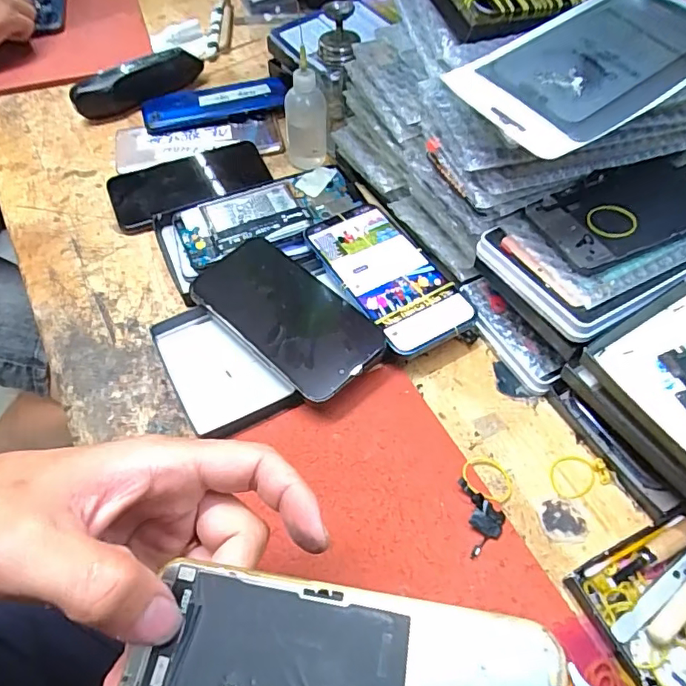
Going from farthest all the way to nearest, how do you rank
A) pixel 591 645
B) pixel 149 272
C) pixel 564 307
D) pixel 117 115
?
pixel 117 115 > pixel 149 272 > pixel 564 307 > pixel 591 645

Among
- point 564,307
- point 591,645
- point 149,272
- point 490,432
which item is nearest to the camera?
point 591,645

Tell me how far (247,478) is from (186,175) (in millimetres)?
347

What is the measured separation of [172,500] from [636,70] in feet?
1.14

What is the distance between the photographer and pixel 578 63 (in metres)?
0.31

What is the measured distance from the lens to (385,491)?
0.32 meters

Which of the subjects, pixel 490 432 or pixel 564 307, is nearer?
pixel 564 307

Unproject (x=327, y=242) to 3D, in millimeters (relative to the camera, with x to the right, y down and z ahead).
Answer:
(-12, -79, 409)

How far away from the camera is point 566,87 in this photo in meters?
0.30

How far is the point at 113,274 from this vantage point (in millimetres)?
423

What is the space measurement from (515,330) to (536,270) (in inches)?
2.11

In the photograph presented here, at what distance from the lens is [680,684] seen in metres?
0.26

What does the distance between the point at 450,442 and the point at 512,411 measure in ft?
0.17

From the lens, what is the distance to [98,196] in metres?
0.48

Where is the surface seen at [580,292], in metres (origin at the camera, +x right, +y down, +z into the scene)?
(0.141, -0.030, 0.309)

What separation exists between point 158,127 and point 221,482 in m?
0.42

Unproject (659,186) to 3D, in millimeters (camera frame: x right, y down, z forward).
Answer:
(208, -103, 340)

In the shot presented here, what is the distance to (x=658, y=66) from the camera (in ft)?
1.02

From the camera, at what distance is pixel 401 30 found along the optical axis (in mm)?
381

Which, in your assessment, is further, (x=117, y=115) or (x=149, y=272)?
(x=117, y=115)

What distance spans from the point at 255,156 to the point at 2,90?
0.30 meters

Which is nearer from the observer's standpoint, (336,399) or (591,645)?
(591,645)

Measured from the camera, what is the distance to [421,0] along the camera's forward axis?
0.36 m
